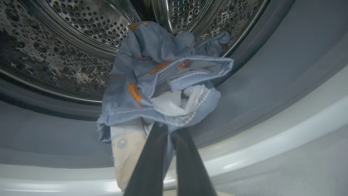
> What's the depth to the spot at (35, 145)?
14.2 cm
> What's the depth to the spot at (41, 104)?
17.4 cm
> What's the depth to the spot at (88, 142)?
17.8 cm
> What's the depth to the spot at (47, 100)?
18.4 cm
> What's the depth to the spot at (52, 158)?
14.6 cm
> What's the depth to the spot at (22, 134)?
13.8 cm
